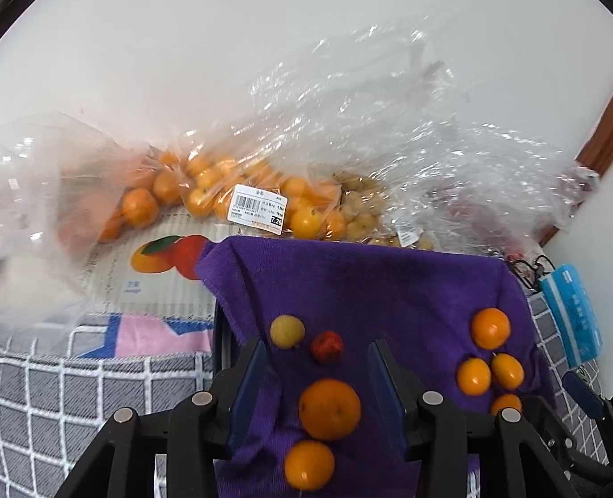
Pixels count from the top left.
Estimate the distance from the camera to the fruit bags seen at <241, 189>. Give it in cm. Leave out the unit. 25.3
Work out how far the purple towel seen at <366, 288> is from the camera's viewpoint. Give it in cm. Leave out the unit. 24.6
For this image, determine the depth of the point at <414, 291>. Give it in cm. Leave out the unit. 25.7
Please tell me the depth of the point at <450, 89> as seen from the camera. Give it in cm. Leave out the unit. 26.0
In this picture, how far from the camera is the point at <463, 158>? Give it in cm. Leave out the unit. 23.3
